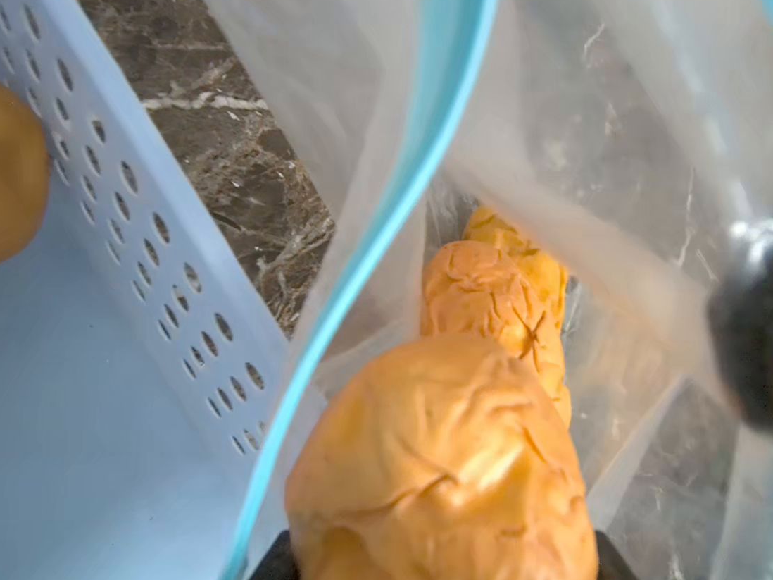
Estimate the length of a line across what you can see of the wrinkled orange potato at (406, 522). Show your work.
True size ≈ 4.7 cm
Opposite edges: (288, 522), (590, 522)
Size in the image = 590 − 288 = 302 px
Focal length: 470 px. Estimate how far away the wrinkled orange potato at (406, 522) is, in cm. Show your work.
Depth = focal length × true size / size in the image = 470 × 4.7 / 302 = 7.3 cm
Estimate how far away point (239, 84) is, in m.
0.229
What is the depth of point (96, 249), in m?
0.167
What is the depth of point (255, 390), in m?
0.131
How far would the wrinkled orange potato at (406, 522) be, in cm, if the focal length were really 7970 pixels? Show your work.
Depth = focal length × true size / size in the image = 7970 × 4.7 / 302 = 124.0 cm
